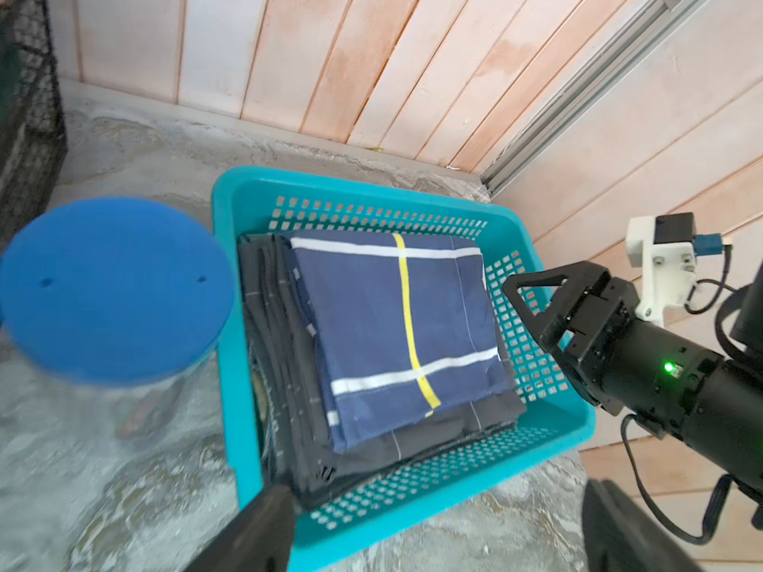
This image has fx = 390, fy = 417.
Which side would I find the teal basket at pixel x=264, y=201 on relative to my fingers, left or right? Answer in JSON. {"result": "left"}
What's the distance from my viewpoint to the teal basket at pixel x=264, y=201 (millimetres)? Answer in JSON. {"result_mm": 316}
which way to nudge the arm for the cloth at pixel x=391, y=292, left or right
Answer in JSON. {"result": "left"}
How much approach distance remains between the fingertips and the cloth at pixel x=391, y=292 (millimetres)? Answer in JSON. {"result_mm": 238}
